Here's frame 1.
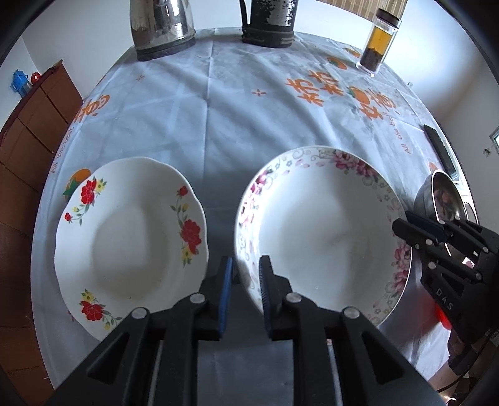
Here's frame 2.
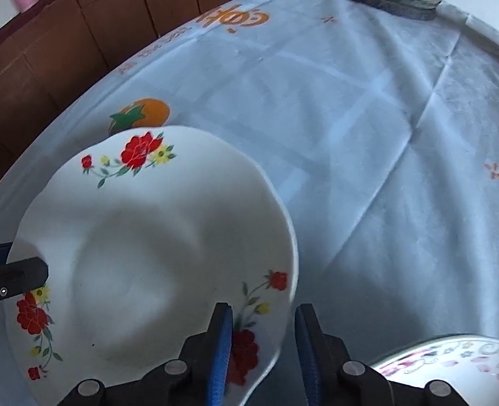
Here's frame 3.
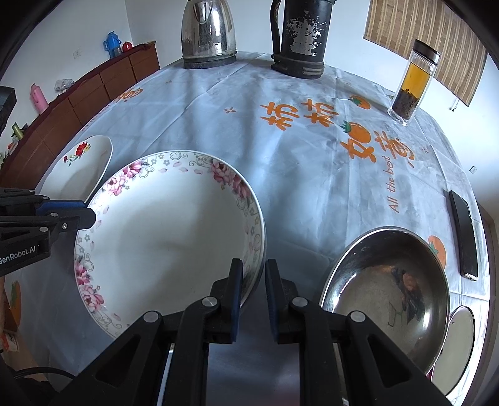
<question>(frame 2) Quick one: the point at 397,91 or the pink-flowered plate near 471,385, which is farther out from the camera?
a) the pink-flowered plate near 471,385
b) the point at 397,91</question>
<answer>b</answer>
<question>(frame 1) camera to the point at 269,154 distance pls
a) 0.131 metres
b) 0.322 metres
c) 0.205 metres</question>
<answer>c</answer>
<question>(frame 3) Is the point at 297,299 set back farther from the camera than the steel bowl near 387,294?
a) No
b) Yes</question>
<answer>a</answer>
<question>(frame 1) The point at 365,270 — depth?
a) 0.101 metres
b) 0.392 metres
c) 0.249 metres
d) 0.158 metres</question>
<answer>d</answer>
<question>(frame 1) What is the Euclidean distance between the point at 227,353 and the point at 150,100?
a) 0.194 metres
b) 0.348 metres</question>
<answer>b</answer>
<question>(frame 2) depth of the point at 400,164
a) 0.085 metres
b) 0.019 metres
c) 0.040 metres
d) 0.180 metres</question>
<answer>d</answer>
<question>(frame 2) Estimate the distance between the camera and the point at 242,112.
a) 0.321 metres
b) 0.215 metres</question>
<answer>b</answer>
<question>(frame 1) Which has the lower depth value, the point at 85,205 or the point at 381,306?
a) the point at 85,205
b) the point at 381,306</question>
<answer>b</answer>
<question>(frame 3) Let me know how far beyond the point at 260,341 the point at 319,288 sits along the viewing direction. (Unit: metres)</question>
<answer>0.021 metres.</answer>
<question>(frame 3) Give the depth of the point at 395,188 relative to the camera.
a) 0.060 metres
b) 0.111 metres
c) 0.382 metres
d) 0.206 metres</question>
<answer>d</answer>
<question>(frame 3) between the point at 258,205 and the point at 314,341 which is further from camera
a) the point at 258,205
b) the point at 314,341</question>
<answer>a</answer>
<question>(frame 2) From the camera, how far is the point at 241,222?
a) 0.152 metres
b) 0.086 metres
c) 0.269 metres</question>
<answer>a</answer>
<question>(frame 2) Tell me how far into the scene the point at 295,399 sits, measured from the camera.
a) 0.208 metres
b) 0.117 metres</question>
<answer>b</answer>
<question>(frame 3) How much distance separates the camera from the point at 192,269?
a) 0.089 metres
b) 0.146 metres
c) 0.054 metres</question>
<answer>b</answer>
